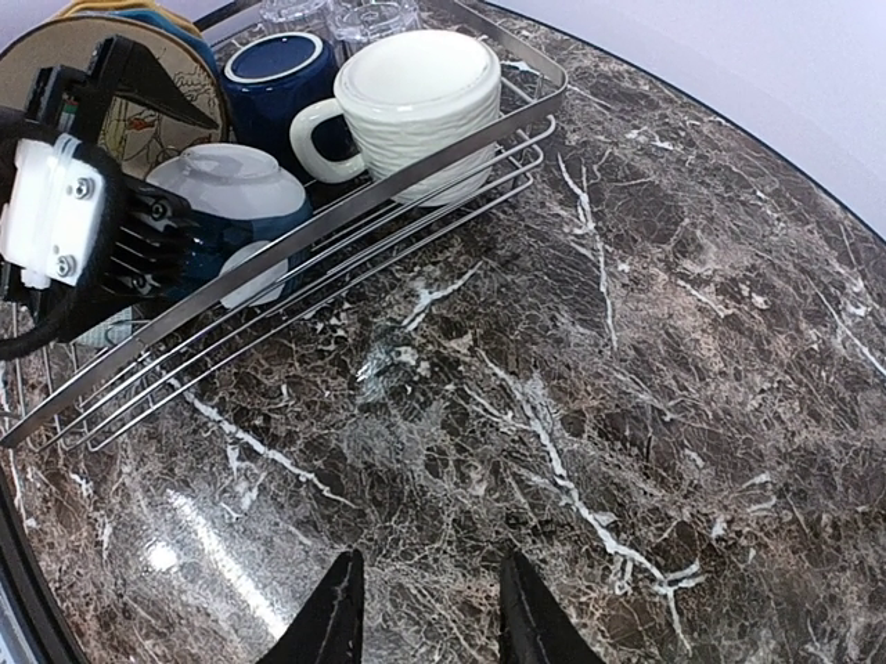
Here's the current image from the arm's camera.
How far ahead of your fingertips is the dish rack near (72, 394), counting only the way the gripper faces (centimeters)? About 9.6 centimeters
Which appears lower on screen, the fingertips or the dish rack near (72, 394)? The fingertips
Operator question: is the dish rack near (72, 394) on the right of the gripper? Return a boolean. False
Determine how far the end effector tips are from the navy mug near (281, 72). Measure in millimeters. About 290 millimeters
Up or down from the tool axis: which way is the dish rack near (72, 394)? Down
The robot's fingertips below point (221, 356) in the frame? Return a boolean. True
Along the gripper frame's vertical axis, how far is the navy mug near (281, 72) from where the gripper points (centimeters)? 12.4 centimeters up
